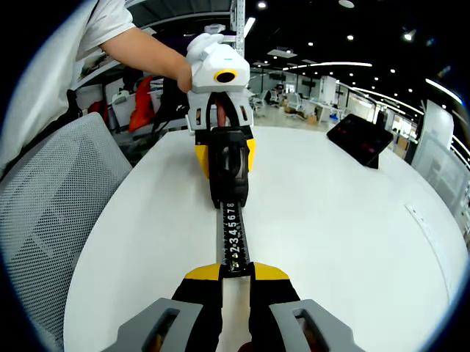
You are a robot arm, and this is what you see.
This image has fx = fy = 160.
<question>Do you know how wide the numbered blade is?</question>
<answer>0.020 m</answer>
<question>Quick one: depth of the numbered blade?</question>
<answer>0.119 m</answer>
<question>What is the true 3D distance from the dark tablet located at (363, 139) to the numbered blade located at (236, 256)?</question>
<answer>0.484 m</answer>
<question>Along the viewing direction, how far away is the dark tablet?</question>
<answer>0.340 m</answer>
